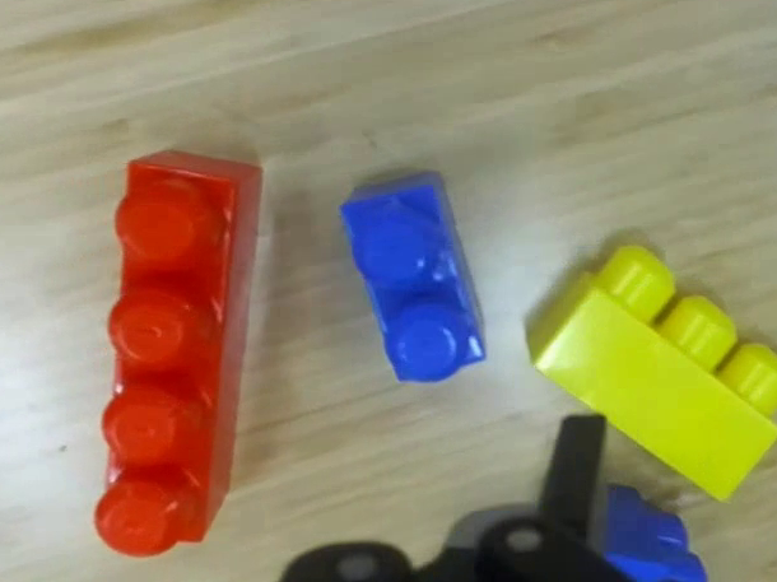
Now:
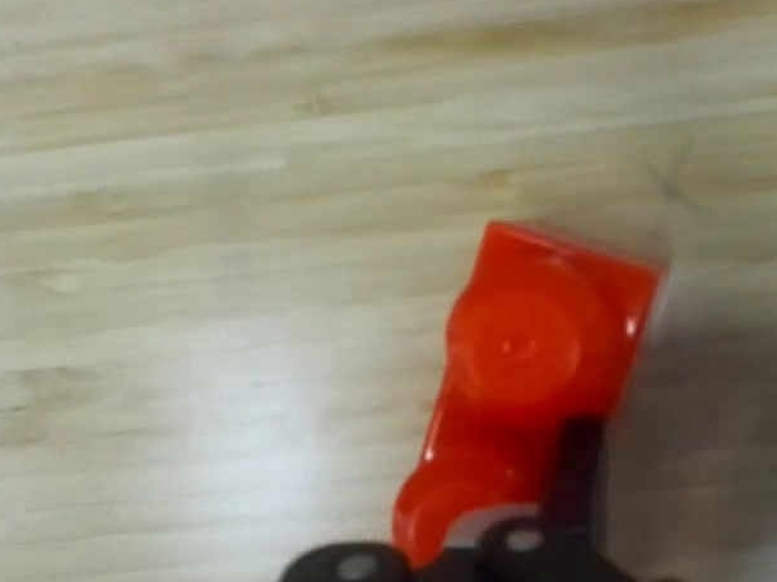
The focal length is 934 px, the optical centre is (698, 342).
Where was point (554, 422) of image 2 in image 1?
[183, 259]
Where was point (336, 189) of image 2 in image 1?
[10, 148]
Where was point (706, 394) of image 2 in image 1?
[292, 234]
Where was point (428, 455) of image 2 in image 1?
[115, 293]
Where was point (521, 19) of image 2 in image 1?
[106, 24]
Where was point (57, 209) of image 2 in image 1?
out of view
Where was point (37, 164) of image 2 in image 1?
out of view
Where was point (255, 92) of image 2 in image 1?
out of view
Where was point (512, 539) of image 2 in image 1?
on the gripper
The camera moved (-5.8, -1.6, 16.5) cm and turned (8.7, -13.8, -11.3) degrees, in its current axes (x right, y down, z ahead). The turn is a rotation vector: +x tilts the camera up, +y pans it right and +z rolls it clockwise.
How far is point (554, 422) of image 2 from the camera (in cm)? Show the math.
Same point in image 1: (183, 259)
Lens distortion: small
Without the rotation = (183, 259) rotated by (-8.7, 13.8, 11.3) degrees = (458, 333)
Shift in x = 458 - 554 = -96 px
Pixels from centre = 458 - 698 = -240 px
Depth = (focal length · move right - pixels from centre · move ahead) / shift = (934 · (-5.8) - (-240) · 16.5) / (-96) = (-5417.2 - (-3960)) / (-96) = -1457.2 / (-96) = 15.2 cm
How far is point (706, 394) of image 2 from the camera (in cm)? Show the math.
Same point in image 1: (292, 234)
Lens distortion: small
Without the rotation = (292, 234) rotated by (-8.7, 13.8, 11.3) degrees = (553, 328)
Shift in x = 553 - 706 = -153 px
Pixels from centre = 553 - 698 = -145 px
Depth = (focal length · move right - pixels from centre · move ahead) / shift = (934 · (-5.8) - (-145) · 16.5) / (-153) = (-5417.2 - (-2392.5)) / (-153) = -3024.7 / (-153) = 19.8 cm
